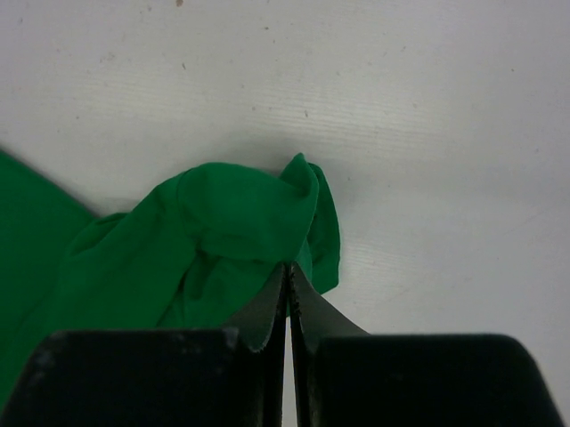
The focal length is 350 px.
| viewer distance to pixel (108, 297) | 30.6 cm |
| nearer of pixel (555, 173) and pixel (350, 386) | pixel (350, 386) |
| depth to pixel (302, 156) | 27.9 cm |
| distance camera to pixel (421, 109) | 28.8 cm |
| depth to pixel (232, 296) | 31.0 cm |
| pixel (160, 147) depth (from camera) | 29.6 cm |
| d(pixel (160, 147), pixel (350, 386)) | 29.9 cm |
